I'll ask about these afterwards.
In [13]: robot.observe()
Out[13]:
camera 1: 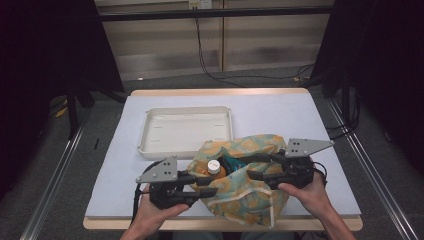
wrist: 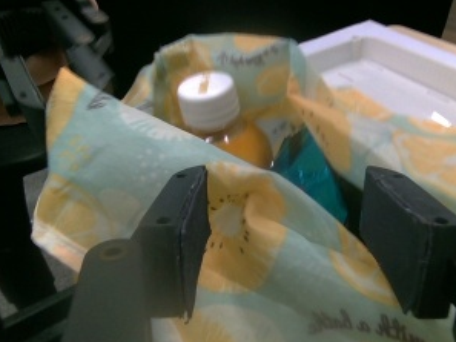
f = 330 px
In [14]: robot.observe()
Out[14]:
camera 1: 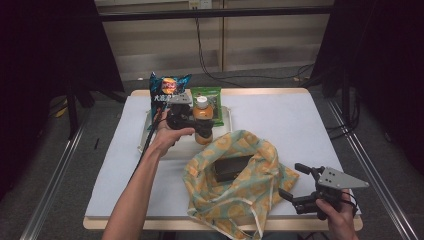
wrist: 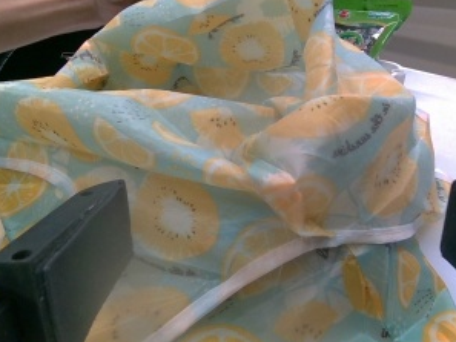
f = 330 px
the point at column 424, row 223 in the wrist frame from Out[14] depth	8 inches
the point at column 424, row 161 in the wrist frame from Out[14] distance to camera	7 inches
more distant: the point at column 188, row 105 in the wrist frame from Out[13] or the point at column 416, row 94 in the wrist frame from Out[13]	the point at column 416, row 94 in the wrist frame from Out[13]
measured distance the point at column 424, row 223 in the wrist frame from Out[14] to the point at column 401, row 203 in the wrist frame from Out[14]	3 inches
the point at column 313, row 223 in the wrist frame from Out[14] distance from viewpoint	6 inches
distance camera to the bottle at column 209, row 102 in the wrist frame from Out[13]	7 inches
